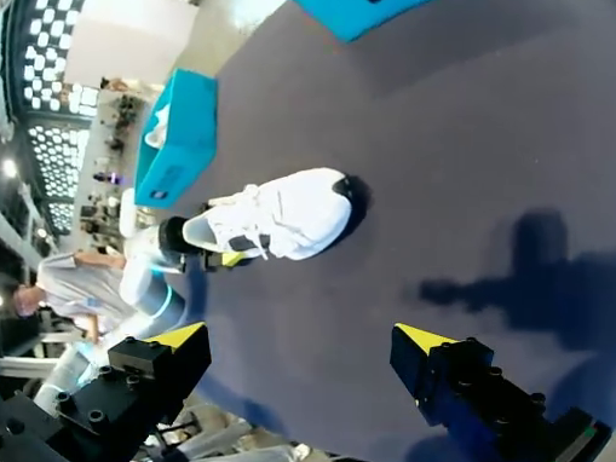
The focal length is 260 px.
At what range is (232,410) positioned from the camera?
1.630ft

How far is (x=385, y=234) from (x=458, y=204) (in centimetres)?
9.3

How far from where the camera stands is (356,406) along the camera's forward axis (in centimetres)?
29.2

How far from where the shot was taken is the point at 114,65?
347.9 cm

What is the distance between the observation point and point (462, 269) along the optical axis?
227mm

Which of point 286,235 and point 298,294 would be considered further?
point 298,294

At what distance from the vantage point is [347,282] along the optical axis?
0.321 meters

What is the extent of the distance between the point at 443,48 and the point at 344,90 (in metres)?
0.163

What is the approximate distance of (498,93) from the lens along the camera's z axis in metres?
0.194

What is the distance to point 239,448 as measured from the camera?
1.807 m

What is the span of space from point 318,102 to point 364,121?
3.96 inches

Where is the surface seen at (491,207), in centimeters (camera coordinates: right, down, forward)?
(18.7, -2.5, 20.9)

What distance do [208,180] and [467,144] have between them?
567 mm

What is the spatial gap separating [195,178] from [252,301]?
0.411 meters

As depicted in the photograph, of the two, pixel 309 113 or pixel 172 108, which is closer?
pixel 309 113

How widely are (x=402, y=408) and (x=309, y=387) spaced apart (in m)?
0.157

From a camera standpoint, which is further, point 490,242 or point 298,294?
point 298,294

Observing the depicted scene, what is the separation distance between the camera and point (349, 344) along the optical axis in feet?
1.022

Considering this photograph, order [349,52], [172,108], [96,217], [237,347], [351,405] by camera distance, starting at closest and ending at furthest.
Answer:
[351,405]
[349,52]
[237,347]
[172,108]
[96,217]

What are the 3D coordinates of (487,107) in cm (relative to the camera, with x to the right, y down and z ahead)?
(19.9, -13.8, 20.6)

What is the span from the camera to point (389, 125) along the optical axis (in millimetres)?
291

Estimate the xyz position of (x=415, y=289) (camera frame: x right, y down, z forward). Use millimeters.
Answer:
(120, 65, 261)

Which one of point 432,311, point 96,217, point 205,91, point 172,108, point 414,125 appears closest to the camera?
point 432,311
